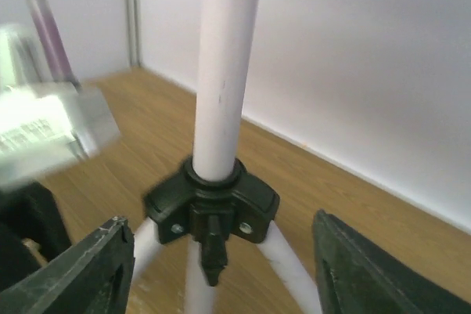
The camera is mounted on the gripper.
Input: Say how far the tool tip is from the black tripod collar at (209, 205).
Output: 0.041 m.
